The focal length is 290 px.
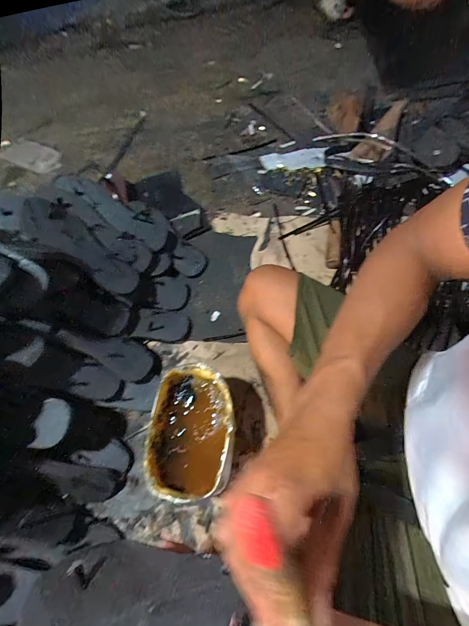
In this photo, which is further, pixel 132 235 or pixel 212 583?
pixel 132 235

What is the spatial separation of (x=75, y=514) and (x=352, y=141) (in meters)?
1.049

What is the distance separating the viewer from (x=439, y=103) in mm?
844

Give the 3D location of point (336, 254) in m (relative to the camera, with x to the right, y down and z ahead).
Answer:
(0.237, -0.135, 0.683)

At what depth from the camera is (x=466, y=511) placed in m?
0.240

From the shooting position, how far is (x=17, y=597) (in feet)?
1.407

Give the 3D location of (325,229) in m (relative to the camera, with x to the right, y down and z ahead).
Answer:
(0.226, -0.208, 0.734)

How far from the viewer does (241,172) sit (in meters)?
0.857

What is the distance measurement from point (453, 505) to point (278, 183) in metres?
0.788

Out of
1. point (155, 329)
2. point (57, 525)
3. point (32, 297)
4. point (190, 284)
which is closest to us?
point (57, 525)

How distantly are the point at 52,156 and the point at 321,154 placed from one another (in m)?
0.833

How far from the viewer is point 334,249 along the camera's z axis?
694mm

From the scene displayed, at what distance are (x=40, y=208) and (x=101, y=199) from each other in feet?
0.445

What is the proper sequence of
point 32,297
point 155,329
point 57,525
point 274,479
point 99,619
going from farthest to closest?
1. point 155,329
2. point 32,297
3. point 57,525
4. point 99,619
5. point 274,479

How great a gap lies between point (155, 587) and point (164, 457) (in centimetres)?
26.0

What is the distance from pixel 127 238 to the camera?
646 millimetres

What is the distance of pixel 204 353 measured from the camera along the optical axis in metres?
0.624

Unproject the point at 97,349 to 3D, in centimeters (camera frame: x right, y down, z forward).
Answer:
(-26.8, 7.1, 57.7)

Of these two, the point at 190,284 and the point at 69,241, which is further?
the point at 190,284

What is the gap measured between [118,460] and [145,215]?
0.519 metres

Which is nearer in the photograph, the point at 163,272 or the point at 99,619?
the point at 99,619

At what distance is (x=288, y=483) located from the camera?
201 mm

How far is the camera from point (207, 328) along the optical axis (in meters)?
0.652
